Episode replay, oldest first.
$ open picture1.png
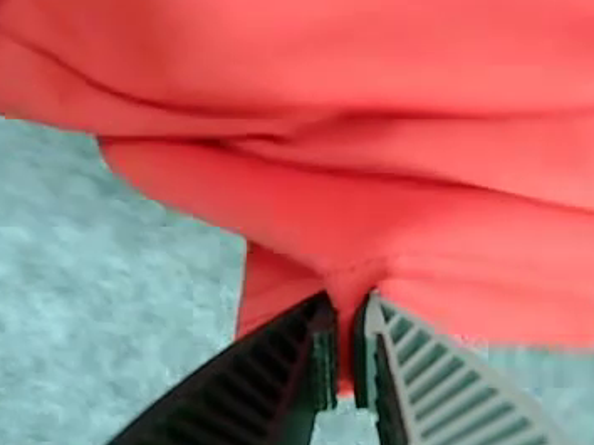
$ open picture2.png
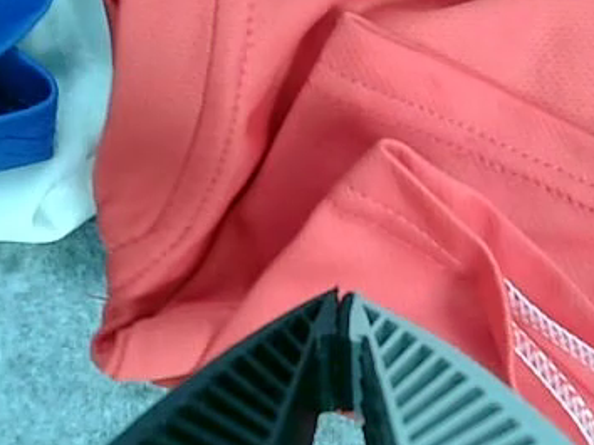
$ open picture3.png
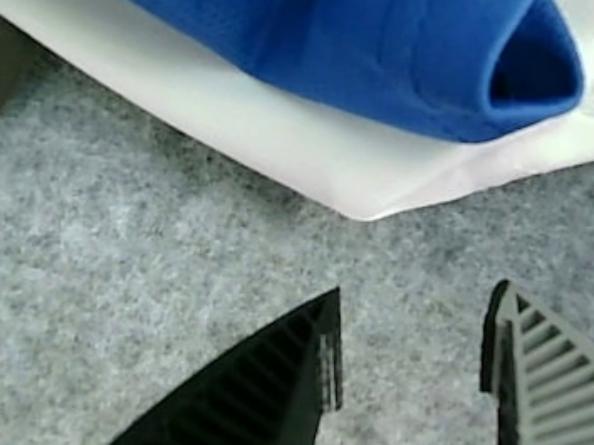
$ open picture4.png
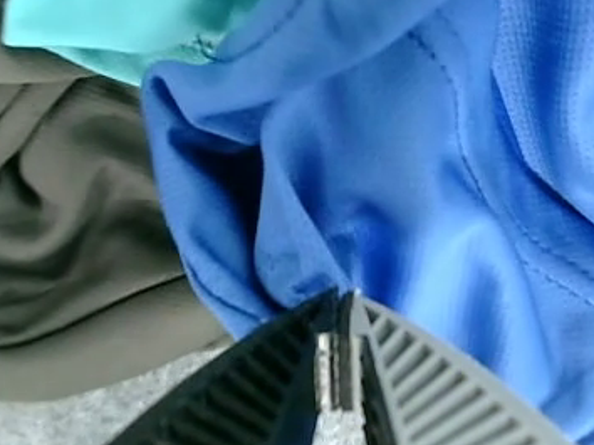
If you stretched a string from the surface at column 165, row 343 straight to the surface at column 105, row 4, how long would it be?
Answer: 77 millimeters or so.
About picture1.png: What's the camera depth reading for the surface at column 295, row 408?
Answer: Roughly 107 millimeters.
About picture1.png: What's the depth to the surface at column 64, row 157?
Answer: Looks like 169 millimeters.
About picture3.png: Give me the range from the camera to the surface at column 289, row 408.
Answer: Roughly 104 millimeters from the viewpoint.
